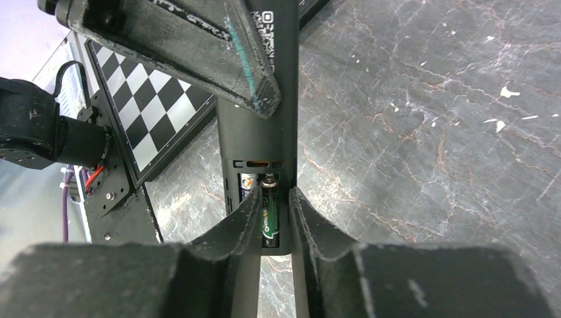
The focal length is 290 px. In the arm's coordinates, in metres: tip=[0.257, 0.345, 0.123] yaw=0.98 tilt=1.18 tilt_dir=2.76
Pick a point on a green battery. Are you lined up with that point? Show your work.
Green battery: at (269, 183)
Spot straight below the gripper: (276, 192)
Offset right in the picture ≈ -0.001 m
Offset up in the picture ≈ 0.004 m
Picture right, in the arm's axes = (cos(yaw), sin(yaw)) = (cos(0.98), sin(0.98)) = (0.557, 0.830)
Picture up, in the arm's axes = (-sin(yaw), cos(yaw)) = (-0.830, 0.557)
Move = offset right × picture right + offset up × picture up = -0.001 × (0.557, 0.830) + 0.004 × (-0.830, 0.557) = (-0.004, 0.001) m
Target = tip + move = (0.257, 0.345) + (-0.004, 0.001) = (0.253, 0.346) m
Length of the move = √((-0.004)² + 0.001²) = 0.004 m
Lined up (within 0.02 m)? 0.004 < 0.02, so yes
